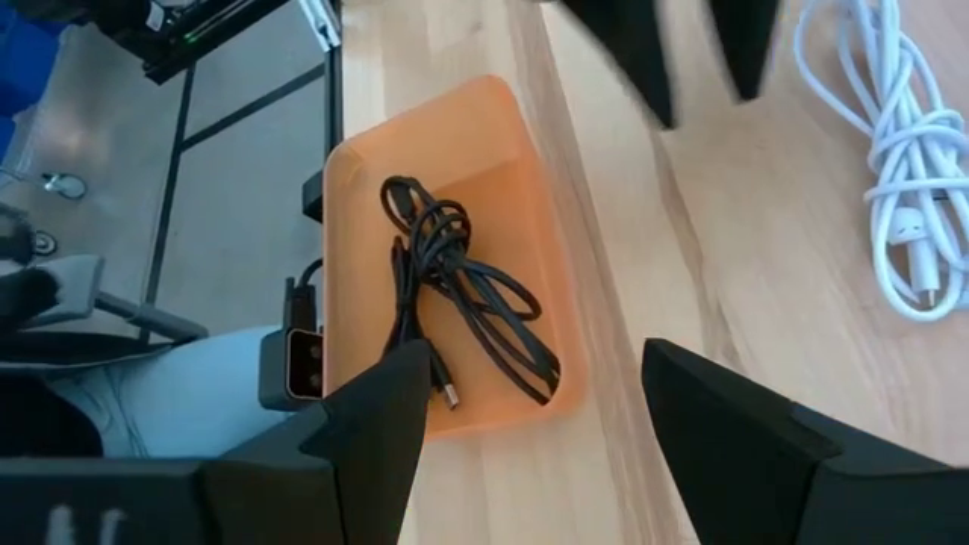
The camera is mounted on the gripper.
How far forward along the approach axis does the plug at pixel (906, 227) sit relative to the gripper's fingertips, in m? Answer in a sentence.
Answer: Along the gripper's pointing direction, the plug at pixel (906, 227) lies ahead of the fingertips by 0.095 meters.
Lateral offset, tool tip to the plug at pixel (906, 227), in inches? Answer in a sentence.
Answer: For the fingers to line up with the plug at pixel (906, 227), the hand should shift 6.3 inches right.
